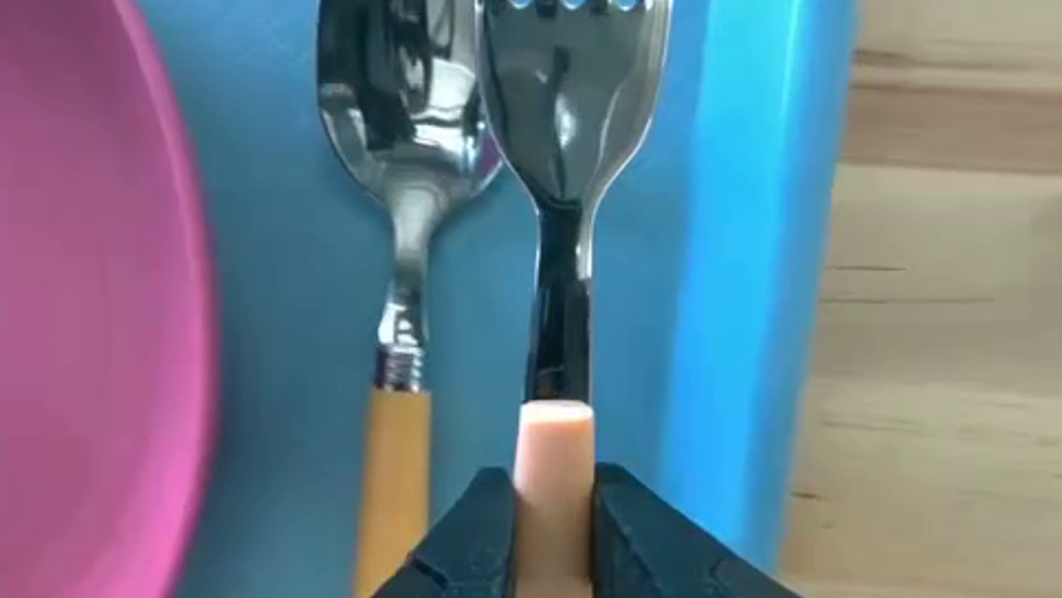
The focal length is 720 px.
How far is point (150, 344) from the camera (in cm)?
15.6
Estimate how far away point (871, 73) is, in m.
0.142
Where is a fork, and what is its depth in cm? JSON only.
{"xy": [570, 58], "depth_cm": 9.6}
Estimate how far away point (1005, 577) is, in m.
0.157
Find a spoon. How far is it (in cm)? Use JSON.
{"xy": [394, 53], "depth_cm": 13.9}
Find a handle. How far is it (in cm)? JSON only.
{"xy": [401, 410], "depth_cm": 15.8}
